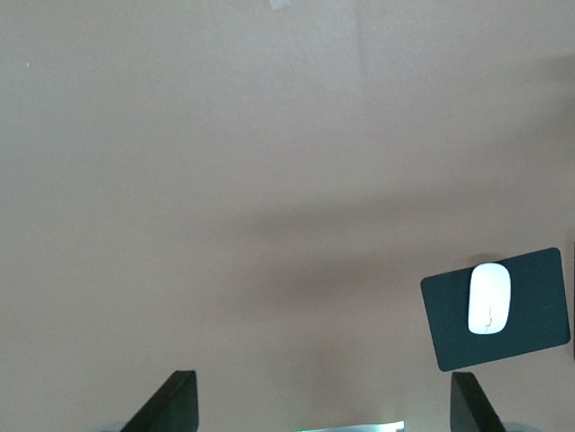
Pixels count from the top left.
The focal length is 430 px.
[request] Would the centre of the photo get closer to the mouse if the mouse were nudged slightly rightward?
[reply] no
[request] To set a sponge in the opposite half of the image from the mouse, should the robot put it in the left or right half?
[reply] left
